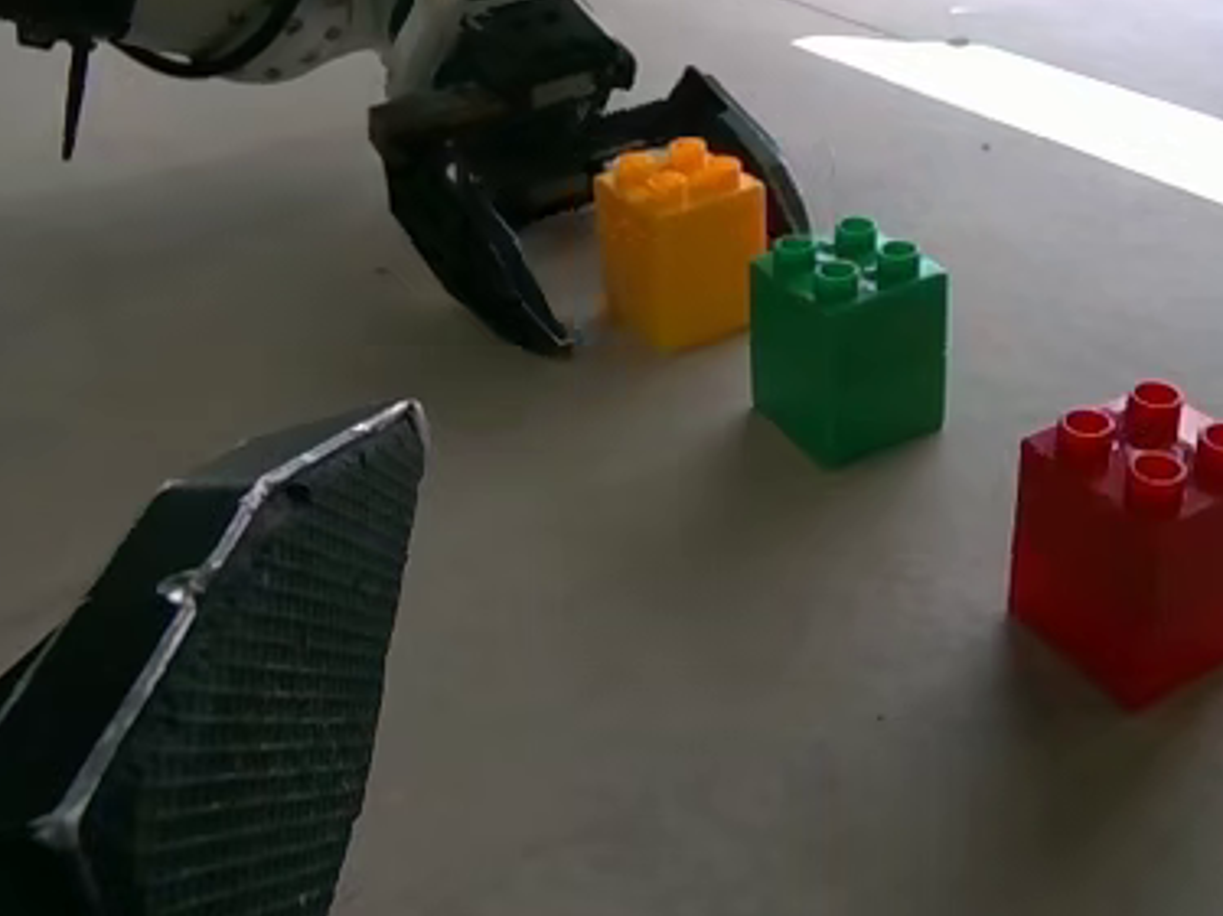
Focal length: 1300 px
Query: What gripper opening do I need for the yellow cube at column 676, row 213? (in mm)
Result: 40
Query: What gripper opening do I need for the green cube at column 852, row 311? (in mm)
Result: 42
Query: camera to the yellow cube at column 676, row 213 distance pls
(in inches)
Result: 12.0
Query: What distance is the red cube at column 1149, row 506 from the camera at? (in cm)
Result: 19.5
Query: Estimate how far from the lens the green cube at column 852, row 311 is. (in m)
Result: 0.260
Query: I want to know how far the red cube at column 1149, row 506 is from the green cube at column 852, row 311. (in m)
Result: 0.081
